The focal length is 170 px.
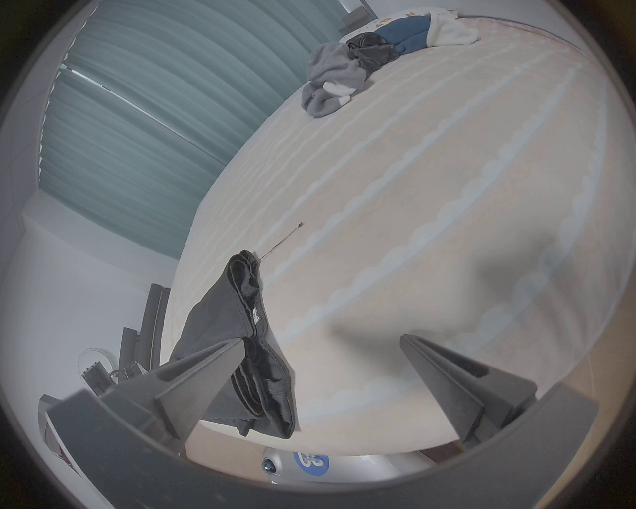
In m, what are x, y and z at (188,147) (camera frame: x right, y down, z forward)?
(-1.135, -0.945, 1.131)

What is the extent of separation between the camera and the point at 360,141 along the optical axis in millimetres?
203

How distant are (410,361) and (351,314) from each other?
5.9 centimetres

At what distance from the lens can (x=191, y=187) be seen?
1427 millimetres

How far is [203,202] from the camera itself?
1.124m

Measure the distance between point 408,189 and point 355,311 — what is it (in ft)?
0.372

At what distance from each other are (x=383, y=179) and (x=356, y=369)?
168 mm

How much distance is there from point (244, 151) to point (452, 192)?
3.350 ft

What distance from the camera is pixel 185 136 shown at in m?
1.052

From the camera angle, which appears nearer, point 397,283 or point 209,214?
point 397,283

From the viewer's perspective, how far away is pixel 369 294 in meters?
0.125

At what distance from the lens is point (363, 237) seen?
5.84 inches

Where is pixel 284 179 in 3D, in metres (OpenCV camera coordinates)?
(-0.063, -0.140, 0.301)

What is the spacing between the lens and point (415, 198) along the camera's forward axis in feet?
0.420

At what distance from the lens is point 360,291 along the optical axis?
0.431 ft

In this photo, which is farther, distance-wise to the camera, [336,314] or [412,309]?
[336,314]

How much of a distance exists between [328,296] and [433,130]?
0.204 meters

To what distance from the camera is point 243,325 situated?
0.615ft

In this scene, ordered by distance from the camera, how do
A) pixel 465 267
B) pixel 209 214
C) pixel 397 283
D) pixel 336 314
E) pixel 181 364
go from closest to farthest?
pixel 181 364 < pixel 465 267 < pixel 397 283 < pixel 336 314 < pixel 209 214

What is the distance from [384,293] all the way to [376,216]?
0.068 m

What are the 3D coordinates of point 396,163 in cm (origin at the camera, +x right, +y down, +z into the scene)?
(7.9, -9.3, 15.3)

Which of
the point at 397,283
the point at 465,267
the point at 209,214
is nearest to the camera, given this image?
the point at 465,267
